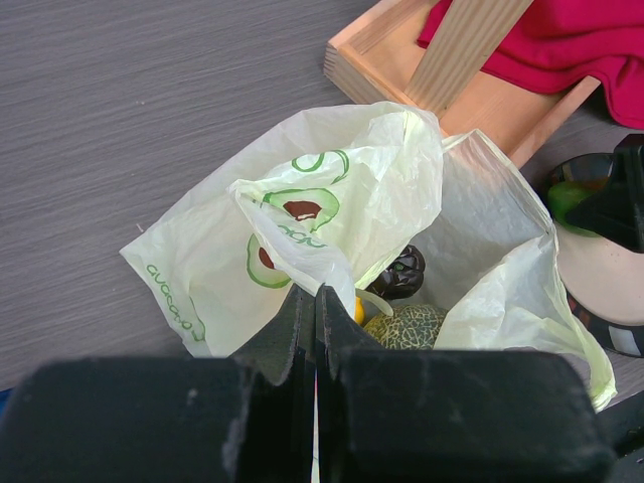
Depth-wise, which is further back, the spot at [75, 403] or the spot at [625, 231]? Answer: The spot at [625, 231]
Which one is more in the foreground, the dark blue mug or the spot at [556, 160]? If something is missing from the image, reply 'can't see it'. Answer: can't see it
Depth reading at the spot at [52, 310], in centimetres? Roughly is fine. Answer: 37 cm
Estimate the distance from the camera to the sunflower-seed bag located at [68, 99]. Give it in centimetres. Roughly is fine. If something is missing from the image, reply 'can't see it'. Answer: can't see it
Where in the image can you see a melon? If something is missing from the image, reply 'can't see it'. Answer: [408, 327]
